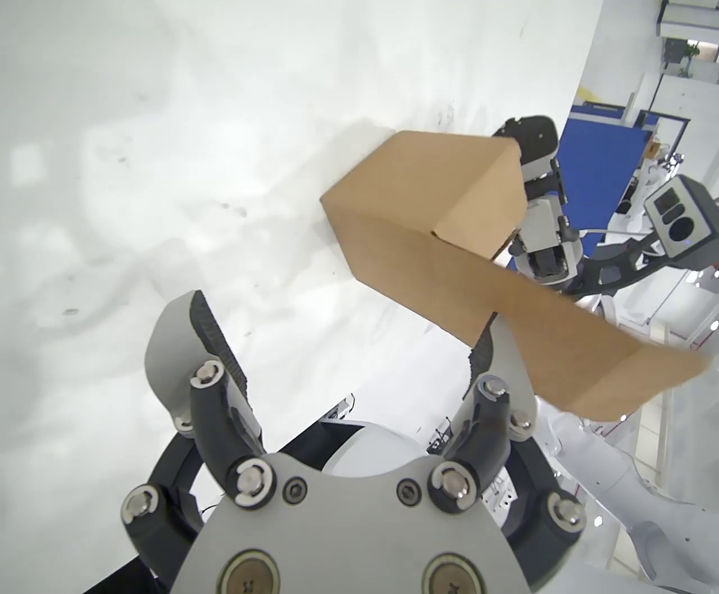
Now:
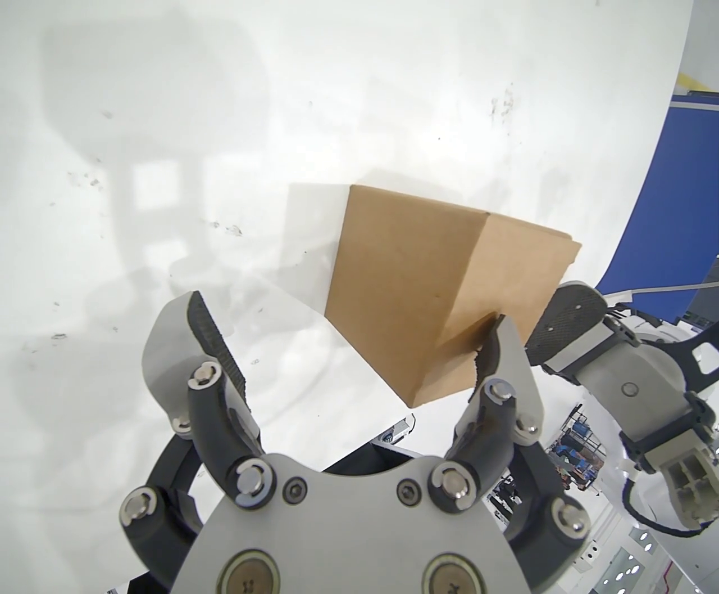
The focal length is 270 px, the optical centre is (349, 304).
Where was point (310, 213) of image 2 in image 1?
[302, 199]
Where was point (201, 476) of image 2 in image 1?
hidden
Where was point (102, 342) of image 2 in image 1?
[114, 317]
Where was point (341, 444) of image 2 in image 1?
[312, 410]
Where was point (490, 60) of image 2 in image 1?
[439, 81]
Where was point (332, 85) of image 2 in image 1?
[327, 92]
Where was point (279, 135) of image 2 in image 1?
[284, 131]
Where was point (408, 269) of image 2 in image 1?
[389, 247]
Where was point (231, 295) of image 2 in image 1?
[233, 270]
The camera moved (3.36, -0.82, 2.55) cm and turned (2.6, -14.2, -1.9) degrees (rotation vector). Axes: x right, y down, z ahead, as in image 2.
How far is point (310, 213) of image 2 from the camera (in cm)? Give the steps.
Match in image 1: (302, 199)
Lens distortion: small
Corrected for the turn = (302, 199) rotated by (-2.6, 14.2, 1.9) degrees = (373, 214)
Shift in x = 373 − 310 = 63 px
Pixels from centre = 373 − 349 = 24 px
Depth = (focal length × move right − pixels from centre × move ahead) / shift = (270 × 3.36 − 24 × 2.55) / 63 = (907.2 − 61.2) / 63 = 846 / 63 = 13.4 cm
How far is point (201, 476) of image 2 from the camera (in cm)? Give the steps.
Match in image 1: hidden, so can't triangulate
Depth by eye ≈ 17.4 cm
